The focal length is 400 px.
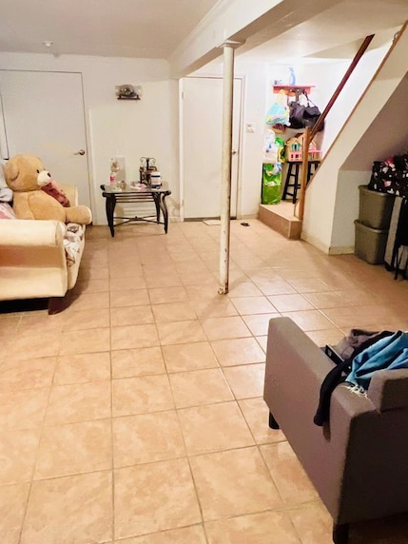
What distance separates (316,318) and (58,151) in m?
3.84

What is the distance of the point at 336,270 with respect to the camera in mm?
3806

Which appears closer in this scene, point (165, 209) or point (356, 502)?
point (356, 502)

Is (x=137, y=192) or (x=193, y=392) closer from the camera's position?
(x=193, y=392)

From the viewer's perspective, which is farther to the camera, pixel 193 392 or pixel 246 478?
pixel 193 392

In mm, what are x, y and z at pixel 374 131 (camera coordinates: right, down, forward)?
(1526, -1262, 3511)

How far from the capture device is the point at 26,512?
1.50 meters

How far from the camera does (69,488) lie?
1593 mm

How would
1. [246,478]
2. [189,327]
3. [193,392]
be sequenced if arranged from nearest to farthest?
[246,478]
[193,392]
[189,327]

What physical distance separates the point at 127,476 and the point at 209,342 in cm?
107

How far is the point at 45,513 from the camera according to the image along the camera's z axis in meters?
1.50

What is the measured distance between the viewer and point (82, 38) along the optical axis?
3.86 m

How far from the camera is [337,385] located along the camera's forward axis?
1.24 meters

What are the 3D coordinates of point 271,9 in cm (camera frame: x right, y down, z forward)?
(35, -136, 199)

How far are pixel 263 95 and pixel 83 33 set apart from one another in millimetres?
2413

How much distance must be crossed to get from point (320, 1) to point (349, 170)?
2.01 m

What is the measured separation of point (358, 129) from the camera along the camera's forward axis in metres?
3.58

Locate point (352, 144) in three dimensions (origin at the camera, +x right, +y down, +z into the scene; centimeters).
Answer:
(139, -120, 367)

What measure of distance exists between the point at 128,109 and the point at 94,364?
3.79 meters

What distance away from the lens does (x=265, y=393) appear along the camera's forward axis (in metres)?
1.82

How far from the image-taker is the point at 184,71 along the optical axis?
14.2ft

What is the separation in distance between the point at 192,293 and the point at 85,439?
164 centimetres

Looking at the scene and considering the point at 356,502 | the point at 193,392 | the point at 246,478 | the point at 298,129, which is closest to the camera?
the point at 356,502
